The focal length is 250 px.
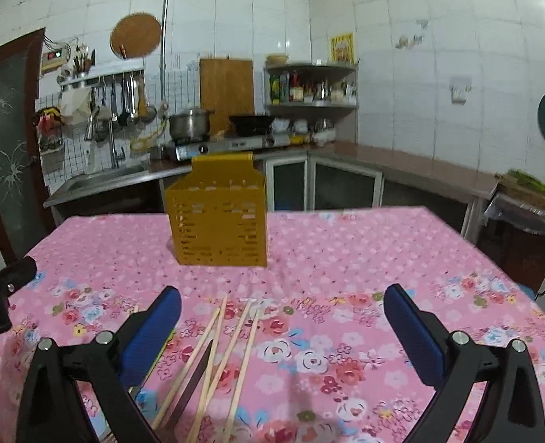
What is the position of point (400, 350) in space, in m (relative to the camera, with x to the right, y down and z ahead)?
(0.141, 0.145, 0.219)

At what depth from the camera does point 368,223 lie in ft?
1.702

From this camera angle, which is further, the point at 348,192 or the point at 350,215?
the point at 348,192

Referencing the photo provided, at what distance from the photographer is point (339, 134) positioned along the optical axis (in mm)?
1917

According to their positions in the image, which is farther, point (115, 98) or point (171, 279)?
point (115, 98)

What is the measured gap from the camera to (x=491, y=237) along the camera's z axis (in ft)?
2.404

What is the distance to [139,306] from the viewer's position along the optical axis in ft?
0.955

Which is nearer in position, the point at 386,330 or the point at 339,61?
the point at 386,330

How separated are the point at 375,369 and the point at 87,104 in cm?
167.9

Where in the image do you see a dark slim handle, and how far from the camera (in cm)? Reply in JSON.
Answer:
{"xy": [195, 383], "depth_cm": 19.5}

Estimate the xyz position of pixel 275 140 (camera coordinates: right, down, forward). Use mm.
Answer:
(15, -485, 1419)

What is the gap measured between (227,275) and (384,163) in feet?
3.347

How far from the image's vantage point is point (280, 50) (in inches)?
67.43

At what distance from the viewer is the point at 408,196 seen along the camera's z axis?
103.3 centimetres

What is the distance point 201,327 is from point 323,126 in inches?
74.76

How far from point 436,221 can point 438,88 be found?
1208 millimetres

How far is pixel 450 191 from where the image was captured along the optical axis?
80.7 centimetres

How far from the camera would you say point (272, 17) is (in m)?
1.545
